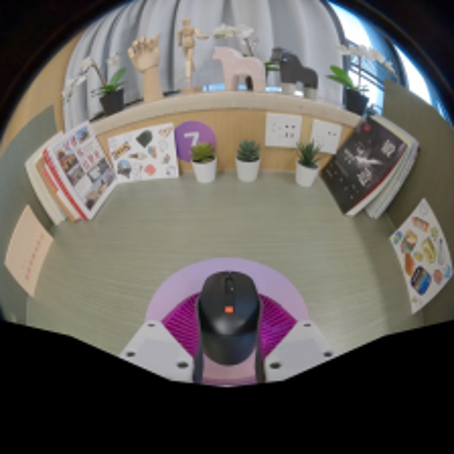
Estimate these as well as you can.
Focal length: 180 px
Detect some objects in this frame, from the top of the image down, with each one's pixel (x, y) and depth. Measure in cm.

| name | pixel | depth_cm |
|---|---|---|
| small potted succulent | [248, 153] | 38.0 |
| sticker sheet | [144, 153] | 41.1 |
| small potted succulent | [203, 163] | 40.2 |
| small potted succulent | [307, 171] | 37.8 |
| purple round mat | [189, 280] | 25.7 |
| purple round mat | [181, 323] | 9.9 |

